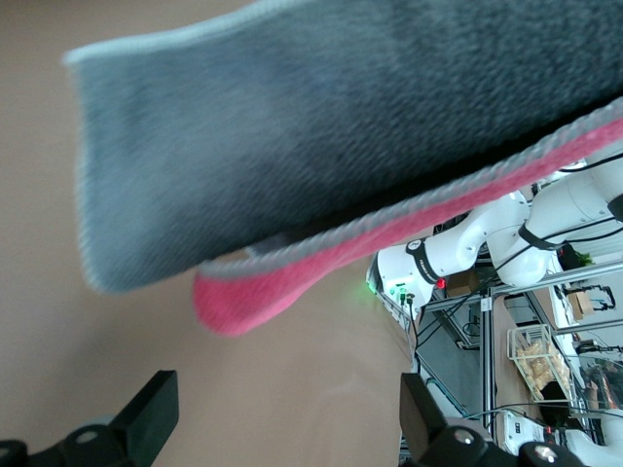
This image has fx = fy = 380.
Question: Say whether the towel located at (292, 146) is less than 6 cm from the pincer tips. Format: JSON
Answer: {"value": false}

